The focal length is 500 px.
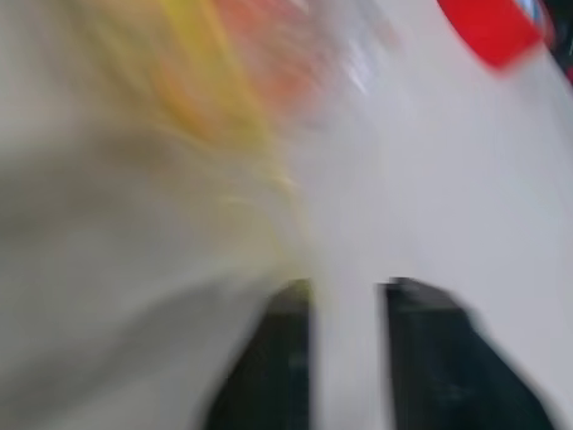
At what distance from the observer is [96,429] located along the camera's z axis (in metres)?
0.093

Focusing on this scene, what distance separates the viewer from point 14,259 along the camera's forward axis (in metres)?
0.100

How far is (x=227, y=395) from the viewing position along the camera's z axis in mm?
67

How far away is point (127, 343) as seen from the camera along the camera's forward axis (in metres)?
0.103

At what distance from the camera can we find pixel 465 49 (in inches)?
16.16

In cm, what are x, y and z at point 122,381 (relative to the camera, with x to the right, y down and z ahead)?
(-3.3, 3.4, 9.9)

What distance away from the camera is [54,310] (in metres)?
0.099

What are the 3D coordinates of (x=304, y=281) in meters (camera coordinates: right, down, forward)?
(0.003, 0.013, 0.092)

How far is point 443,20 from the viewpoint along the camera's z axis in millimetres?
410

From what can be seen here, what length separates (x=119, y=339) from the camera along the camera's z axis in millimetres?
103

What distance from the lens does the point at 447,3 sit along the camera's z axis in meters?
0.402

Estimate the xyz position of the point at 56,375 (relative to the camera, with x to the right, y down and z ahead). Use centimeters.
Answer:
(-4.4, 3.1, 9.4)
